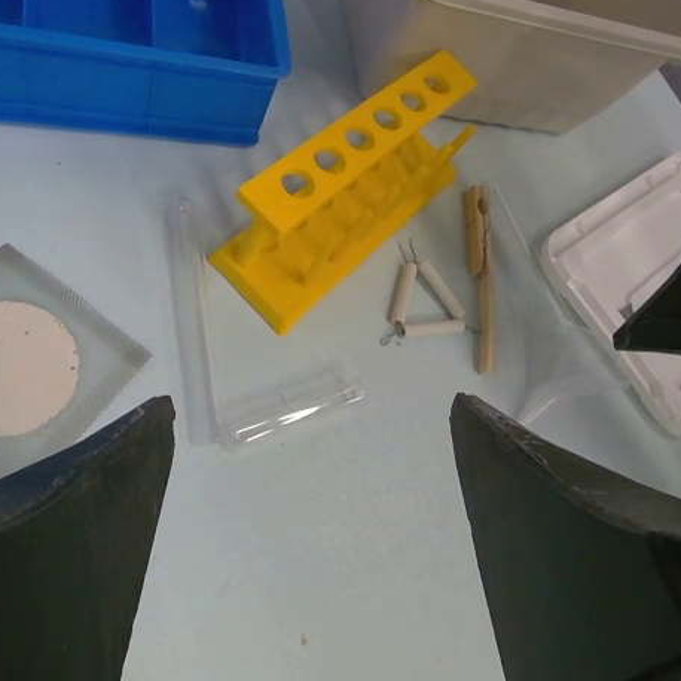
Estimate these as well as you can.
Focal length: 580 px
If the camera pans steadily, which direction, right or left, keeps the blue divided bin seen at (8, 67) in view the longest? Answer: left
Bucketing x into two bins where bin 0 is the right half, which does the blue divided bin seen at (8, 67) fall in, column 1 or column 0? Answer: column 1
